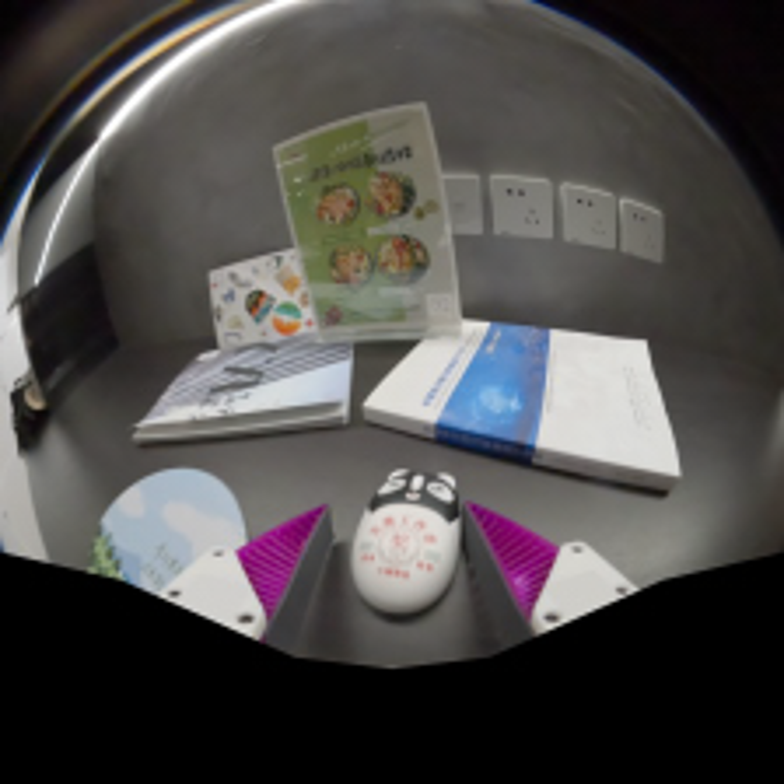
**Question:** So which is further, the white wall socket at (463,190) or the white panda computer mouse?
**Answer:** The white wall socket is farther.

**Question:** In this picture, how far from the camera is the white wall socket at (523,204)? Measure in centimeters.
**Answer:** The white wall socket at (523,204) sits about 33.3 centimeters away.

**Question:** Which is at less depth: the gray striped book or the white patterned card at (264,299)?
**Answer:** The gray striped book is the nearer one.

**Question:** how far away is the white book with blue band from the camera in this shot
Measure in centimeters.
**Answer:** It's roughly 24.6 centimeters from the lens.

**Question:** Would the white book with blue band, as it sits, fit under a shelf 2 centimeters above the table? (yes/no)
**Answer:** No

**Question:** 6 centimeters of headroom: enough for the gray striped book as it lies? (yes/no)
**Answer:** Yes

